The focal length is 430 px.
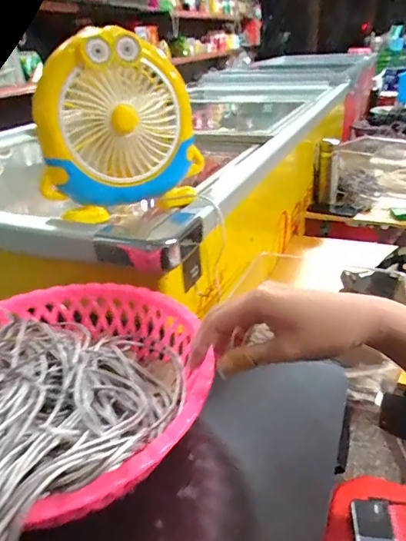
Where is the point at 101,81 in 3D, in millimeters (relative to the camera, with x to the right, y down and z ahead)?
(-148, -274, 627)

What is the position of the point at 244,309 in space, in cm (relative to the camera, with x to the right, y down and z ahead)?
(3.1, 2.9, 32.5)

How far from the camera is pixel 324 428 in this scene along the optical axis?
1.632 ft

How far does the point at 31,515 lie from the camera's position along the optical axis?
0.909 ft

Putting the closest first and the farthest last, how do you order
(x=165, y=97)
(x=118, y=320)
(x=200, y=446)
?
(x=200, y=446) → (x=118, y=320) → (x=165, y=97)

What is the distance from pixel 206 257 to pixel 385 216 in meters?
1.14

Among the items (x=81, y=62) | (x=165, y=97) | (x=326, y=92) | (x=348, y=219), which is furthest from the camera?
(x=326, y=92)

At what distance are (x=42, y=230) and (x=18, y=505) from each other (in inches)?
17.09

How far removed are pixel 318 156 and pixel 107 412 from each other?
1478 millimetres

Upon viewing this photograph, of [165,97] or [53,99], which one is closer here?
[53,99]

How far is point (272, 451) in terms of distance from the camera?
0.51m

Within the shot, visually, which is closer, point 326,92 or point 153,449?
point 153,449

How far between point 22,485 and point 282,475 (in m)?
0.31

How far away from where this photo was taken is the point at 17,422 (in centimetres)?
33.2

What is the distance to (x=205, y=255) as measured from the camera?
708mm

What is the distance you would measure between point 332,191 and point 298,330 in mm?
1478

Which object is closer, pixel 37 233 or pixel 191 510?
pixel 191 510

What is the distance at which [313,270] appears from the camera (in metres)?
1.45

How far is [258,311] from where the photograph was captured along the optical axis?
322 mm

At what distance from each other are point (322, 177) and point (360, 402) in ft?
3.71

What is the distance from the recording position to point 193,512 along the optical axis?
39.9cm

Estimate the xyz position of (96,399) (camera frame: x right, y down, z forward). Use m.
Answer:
(-0.099, 0.120, 0.401)

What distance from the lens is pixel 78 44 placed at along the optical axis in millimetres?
603
